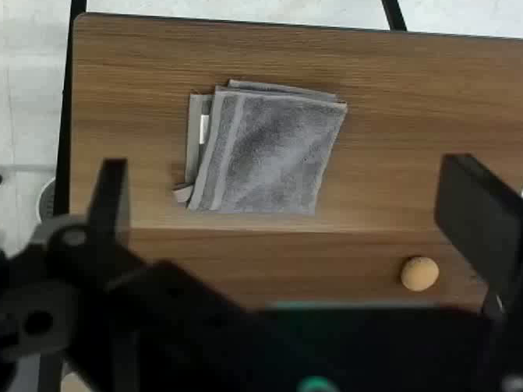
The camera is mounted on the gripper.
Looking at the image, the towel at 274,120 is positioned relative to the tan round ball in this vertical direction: up.
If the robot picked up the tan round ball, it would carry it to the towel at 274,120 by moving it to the left in the frame.
